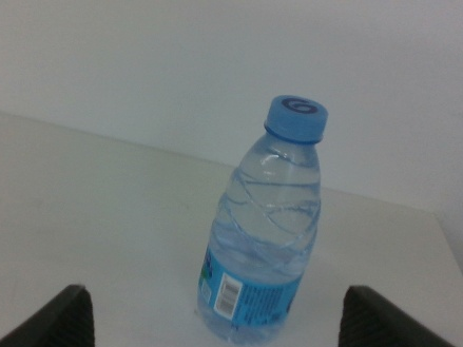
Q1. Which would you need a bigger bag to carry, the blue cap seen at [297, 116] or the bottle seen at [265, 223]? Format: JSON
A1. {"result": "the bottle"}

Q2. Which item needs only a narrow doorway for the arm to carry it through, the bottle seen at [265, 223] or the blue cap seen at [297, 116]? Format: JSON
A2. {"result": "the blue cap"}

